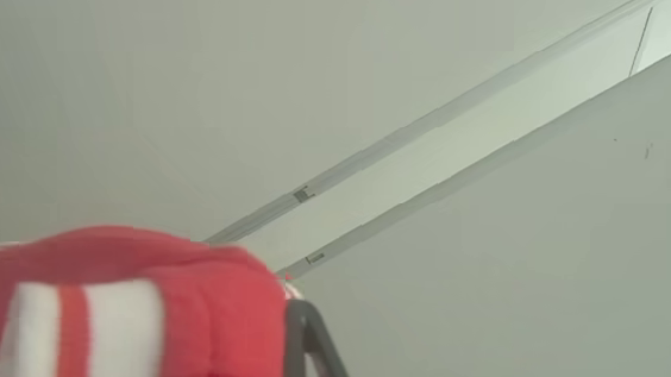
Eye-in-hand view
what's the real distance the spot at pixel (620, 178) to the spot at pixel (490, 359)
Answer:
35.2 cm
What's the range from the camera to the spot at pixel (409, 316)?
Answer:
94.7 cm
Depth of the spot at pixel (662, 365) from the viewer?
Answer:
86.6 cm
Give me the range from the camera to the spot at pixel (426, 330).
Answer:
93.6 cm
For this image, determine the depth of the spot at pixel (645, 349).
Answer:
88.0 cm
